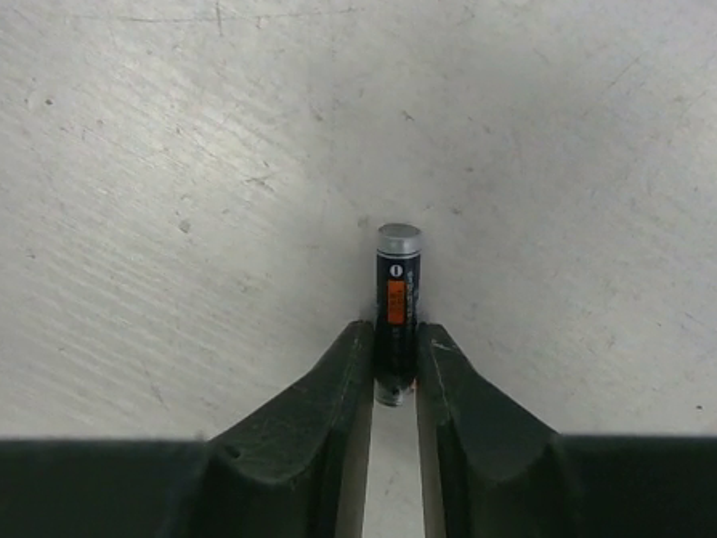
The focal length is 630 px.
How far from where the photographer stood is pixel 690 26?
12.1cm

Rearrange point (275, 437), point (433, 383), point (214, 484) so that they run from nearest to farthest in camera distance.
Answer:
point (214, 484), point (275, 437), point (433, 383)

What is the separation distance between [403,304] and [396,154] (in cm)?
3.3

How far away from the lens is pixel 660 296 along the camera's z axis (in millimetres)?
144

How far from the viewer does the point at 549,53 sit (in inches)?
4.91

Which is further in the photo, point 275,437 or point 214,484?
point 275,437

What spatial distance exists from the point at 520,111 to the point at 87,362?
0.385ft

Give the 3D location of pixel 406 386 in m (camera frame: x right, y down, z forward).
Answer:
(0.012, 0.028, 0.150)

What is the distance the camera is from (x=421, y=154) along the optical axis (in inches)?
5.28

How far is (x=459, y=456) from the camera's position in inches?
2.89

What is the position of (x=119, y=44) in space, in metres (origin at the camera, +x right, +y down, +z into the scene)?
(-0.048, -0.045, 0.129)

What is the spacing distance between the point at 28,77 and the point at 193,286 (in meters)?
0.055

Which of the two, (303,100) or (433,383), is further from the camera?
(303,100)

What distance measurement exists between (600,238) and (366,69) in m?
0.064

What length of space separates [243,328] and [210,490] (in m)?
0.116

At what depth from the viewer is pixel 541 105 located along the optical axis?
0.129 metres

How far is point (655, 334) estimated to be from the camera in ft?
0.486

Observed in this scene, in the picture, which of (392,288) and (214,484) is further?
(392,288)

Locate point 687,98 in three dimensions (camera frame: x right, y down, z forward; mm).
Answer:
(69, -36, 127)

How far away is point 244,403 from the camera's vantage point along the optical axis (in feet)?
0.528

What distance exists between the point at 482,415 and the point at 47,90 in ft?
0.357

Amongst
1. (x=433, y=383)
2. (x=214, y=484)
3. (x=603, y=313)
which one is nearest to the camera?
(x=214, y=484)

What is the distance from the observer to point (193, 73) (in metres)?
0.130
